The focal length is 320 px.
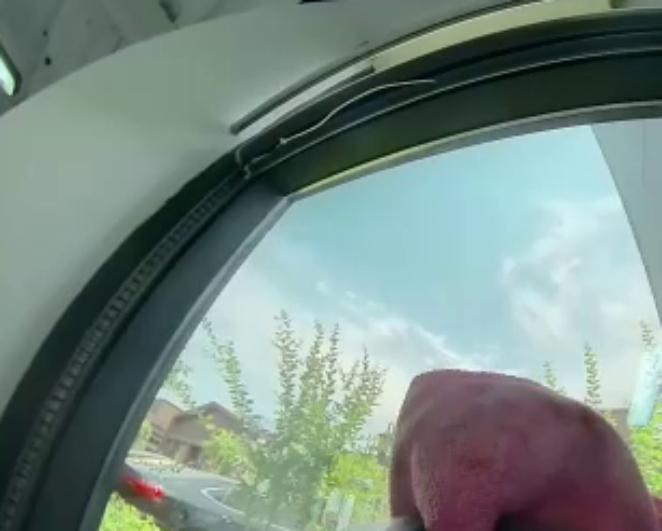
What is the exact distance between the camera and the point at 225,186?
0.560 meters

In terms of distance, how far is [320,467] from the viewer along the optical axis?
112.26 inches

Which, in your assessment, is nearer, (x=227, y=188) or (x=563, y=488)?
(x=563, y=488)

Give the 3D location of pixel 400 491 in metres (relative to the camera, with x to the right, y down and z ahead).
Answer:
(0.018, 0.075, 0.092)

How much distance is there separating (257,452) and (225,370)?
2.674 ft

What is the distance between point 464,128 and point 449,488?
1.476 feet

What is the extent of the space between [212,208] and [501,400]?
1.697 feet

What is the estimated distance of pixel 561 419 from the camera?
0.073 meters

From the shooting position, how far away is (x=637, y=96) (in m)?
0.275

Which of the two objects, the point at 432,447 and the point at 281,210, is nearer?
the point at 432,447

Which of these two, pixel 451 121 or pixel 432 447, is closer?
pixel 432 447

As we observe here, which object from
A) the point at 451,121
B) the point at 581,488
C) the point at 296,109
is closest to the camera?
the point at 581,488

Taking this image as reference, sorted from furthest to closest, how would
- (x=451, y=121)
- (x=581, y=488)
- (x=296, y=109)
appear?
1. (x=296, y=109)
2. (x=451, y=121)
3. (x=581, y=488)

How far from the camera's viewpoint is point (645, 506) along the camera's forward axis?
5.0 centimetres

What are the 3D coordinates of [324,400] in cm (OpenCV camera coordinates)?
(-11.4, 119.5, 290.0)

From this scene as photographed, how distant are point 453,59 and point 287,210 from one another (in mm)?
388

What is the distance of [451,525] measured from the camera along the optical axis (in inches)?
2.78

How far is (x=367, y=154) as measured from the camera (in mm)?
511

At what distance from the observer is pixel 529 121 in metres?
0.377

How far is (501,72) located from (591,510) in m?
0.424

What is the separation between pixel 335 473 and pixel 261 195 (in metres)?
3.045

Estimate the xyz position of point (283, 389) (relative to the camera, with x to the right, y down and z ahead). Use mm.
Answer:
(-470, 1068, 2920)

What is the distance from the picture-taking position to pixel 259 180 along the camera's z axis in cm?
60.4
